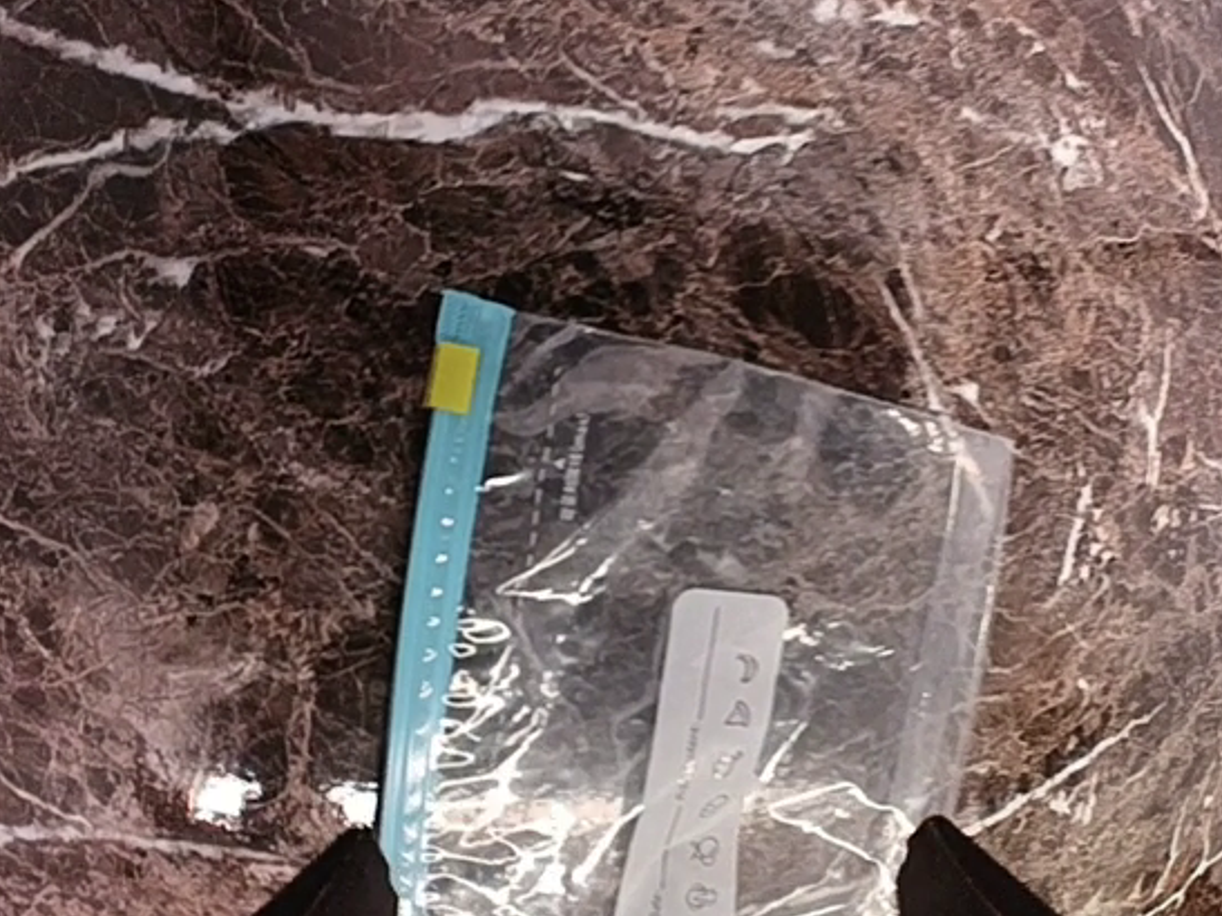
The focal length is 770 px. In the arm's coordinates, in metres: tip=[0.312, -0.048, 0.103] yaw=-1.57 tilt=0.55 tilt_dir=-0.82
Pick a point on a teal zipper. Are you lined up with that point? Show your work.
Teal zipper: pixel (479, 325)
Going straight down, the gripper lands at: (492, 675)
Error right in the image ≈ -0.002 m
Error up in the image ≈ 0.080 m
Image right, in the arm's axes = (cos(yaw), sin(yaw)) = (cos(-1.57), sin(-1.57)) = (0.001, -1.000)
Image up, in the arm's axes = (-sin(yaw), cos(yaw)) = (1.000, 0.001)
Move = error right × image right + error up × image up = -0.002 × (0.001, -1.000) + 0.080 × (1.000, 0.001) = (0.080, 0.002) m
Target = tip + move = (0.312, -0.048) + (0.080, 0.002) = (0.392, -0.046) m
Length of the move = √(0.080² + 0.002²) = 0.080 m
Lined up (within 0.02 m)? 0.080 ≥ 0.02, so no
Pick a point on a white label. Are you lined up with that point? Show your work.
White label: pixel (727, 633)
Going straight down, the gripper lands at: (492, 675)
Error right in the image ≈ 0.062 m
Error up in the image ≈ 0.003 m
Image right, in the arm's axes = (cos(yaw), sin(yaw)) = (cos(-1.57), sin(-1.57)) = (0.001, -1.000)
Image up, in the arm's axes = (-sin(yaw), cos(yaw)) = (1.000, 0.001)
Move = error right × image right + error up × image up = 0.062 × (0.001, -1.000) + 0.003 × (1.000, 0.001) = (0.003, -0.062) m
Target = tip + move = (0.312, -0.048) + (0.003, -0.062) = (0.315, -0.110) m
Length of the move = √(0.003² + (-0.062)²) = 0.062 m
Lined up (within 0.02 m)? 0.062 ≥ 0.02, so no
